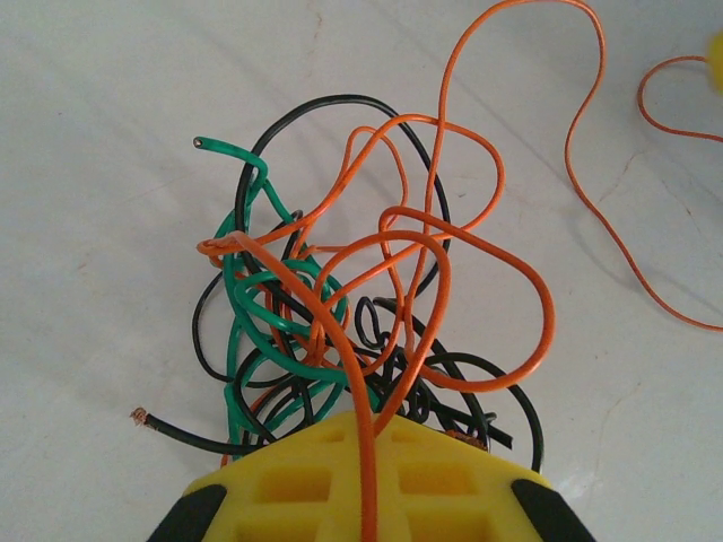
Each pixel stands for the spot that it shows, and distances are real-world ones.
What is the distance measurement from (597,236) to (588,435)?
81 mm

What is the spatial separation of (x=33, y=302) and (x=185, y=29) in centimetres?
12.4

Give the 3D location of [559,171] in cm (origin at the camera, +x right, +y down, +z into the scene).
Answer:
(8.7, -4.4, 19.5)

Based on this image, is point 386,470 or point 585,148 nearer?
point 386,470

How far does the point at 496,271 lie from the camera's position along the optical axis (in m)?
0.18

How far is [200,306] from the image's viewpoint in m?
0.15

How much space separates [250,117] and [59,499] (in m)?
0.15

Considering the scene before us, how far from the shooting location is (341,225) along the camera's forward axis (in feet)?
0.56

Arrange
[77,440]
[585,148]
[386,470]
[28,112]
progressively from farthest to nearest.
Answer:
[585,148] → [28,112] → [77,440] → [386,470]

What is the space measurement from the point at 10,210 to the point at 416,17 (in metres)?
0.19

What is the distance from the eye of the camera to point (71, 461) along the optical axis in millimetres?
135

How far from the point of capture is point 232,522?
0.183ft

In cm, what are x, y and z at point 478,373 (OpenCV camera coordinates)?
(4.3, 3.8, 16.2)

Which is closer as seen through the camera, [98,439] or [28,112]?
[98,439]

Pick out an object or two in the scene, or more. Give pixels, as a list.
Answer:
- cables (340, 294)

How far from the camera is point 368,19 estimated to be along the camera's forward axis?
20.3 cm

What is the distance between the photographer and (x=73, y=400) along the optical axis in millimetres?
140

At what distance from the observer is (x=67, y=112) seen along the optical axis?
0.17m
